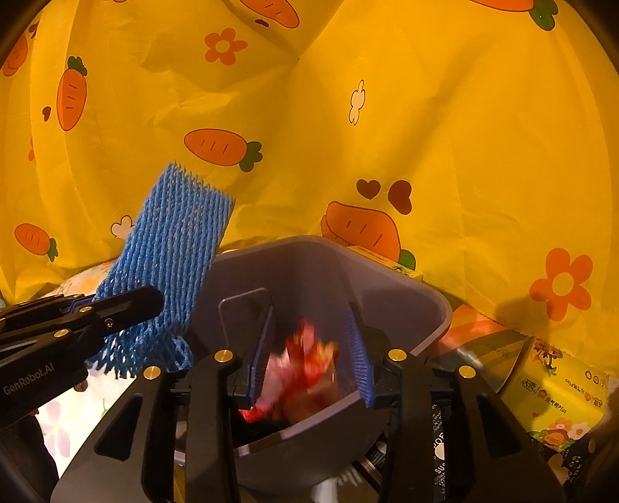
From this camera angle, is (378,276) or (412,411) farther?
(378,276)

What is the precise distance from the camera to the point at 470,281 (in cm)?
25.5

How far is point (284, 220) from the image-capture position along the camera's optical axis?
0.542m

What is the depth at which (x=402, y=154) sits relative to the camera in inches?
10.85

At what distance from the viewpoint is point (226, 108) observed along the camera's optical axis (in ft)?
1.310

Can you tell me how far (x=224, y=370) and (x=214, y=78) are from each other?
20.05 inches

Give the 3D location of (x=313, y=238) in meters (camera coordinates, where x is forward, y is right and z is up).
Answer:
(0.321, 0.008, 0.020)

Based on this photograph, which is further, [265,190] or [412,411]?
[265,190]

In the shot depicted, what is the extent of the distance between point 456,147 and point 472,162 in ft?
0.085

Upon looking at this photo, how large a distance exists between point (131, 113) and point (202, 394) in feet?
1.786

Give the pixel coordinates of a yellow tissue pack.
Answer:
(556, 391)

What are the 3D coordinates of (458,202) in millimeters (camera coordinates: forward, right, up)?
(241, 181, 61)

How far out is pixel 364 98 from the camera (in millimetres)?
275

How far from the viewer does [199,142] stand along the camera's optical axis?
0.419m

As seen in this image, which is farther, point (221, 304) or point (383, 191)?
point (383, 191)

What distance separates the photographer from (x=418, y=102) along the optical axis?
22.0cm

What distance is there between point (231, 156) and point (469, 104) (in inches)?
17.07

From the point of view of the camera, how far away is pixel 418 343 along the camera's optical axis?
201 millimetres
